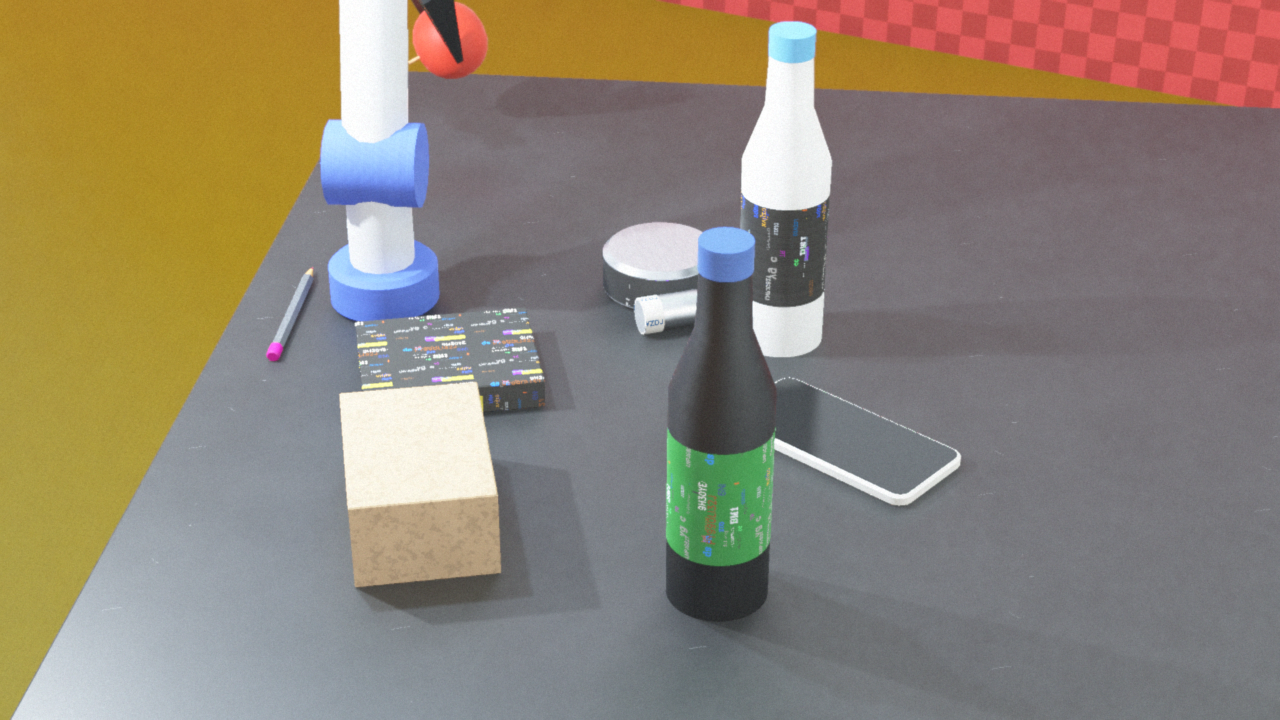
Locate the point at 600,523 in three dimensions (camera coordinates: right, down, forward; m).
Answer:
(-0.024, 0.100, 1.237)

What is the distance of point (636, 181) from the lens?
1.65 meters

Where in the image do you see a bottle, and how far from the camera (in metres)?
(788, 200), 1.344 metres

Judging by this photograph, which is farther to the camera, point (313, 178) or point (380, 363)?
point (313, 178)

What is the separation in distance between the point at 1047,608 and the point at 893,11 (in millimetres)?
3250

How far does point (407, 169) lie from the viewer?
138.7 cm

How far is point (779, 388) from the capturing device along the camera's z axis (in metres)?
1.36

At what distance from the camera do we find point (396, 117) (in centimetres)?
139.3

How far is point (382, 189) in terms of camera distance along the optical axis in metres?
1.40

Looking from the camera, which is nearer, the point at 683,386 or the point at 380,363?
the point at 683,386

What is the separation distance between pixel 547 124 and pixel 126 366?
5.287 feet

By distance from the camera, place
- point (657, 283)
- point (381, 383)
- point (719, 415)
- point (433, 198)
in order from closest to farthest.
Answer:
point (719, 415) → point (381, 383) → point (657, 283) → point (433, 198)

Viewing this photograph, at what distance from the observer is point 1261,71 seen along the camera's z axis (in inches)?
156.69

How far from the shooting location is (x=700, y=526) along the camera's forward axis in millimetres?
1123

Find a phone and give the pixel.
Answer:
(857, 444)

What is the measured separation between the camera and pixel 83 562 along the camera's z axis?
8.942 feet

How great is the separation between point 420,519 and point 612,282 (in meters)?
0.35

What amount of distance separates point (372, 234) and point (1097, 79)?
298.7 cm

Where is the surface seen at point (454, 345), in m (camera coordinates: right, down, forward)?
(-0.127, -0.010, 1.379)
